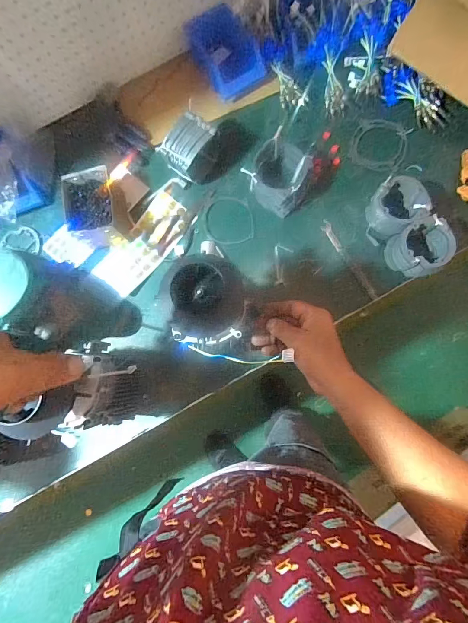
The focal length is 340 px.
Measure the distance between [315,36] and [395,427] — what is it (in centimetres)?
83.8

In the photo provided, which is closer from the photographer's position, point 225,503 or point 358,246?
point 225,503

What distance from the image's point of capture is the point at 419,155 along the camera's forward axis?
30.51 inches

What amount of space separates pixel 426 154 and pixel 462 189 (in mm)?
113

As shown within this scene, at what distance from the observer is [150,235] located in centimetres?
78.9

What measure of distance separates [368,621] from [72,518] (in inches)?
59.69

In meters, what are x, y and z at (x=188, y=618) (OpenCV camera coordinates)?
(-0.027, 0.185, 0.208)

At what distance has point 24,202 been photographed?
2.528 ft

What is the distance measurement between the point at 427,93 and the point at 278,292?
563 millimetres

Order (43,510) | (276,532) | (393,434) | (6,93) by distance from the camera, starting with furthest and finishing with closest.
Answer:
1. (43,510)
2. (6,93)
3. (393,434)
4. (276,532)

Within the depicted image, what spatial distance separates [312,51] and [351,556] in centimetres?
93.0

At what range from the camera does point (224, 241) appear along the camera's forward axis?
30.70 inches

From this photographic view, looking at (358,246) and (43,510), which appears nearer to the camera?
(358,246)

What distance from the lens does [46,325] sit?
21.9cm

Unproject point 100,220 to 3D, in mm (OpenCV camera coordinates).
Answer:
(-284, -194, 740)

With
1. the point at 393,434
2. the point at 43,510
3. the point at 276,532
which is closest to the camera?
the point at 276,532

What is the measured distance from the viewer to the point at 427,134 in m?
0.773

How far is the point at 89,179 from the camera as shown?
0.731 meters

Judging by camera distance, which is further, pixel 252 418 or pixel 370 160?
pixel 252 418

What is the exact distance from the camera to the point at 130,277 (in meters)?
0.750

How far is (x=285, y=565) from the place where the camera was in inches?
9.09

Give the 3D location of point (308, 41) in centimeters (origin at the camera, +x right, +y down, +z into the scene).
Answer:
(16.7, -60.7, 76.9)

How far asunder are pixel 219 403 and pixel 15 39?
1.223 metres
